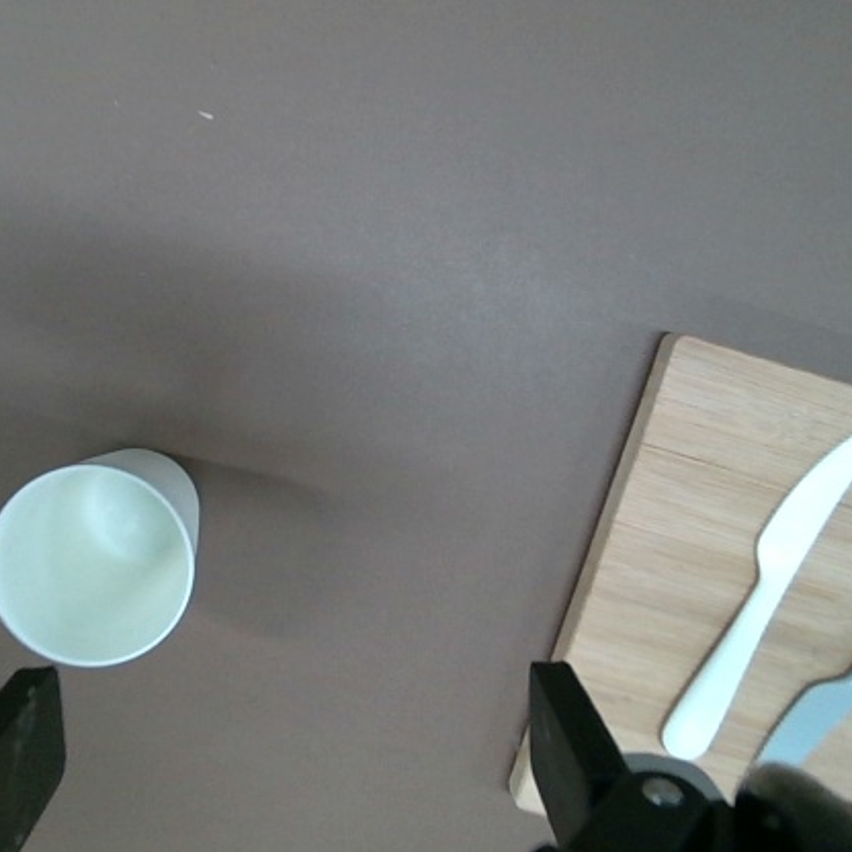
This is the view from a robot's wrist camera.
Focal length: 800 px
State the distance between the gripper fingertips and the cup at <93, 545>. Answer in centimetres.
22.4 cm
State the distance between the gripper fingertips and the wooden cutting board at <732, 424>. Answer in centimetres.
26.7 cm
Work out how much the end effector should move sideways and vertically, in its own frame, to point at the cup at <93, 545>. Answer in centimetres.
10.3 cm left, 3.6 cm down
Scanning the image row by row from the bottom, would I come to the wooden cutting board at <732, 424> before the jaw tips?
no
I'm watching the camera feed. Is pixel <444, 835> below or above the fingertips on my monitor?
below
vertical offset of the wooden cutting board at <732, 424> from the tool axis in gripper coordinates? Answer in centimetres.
2.0 cm up
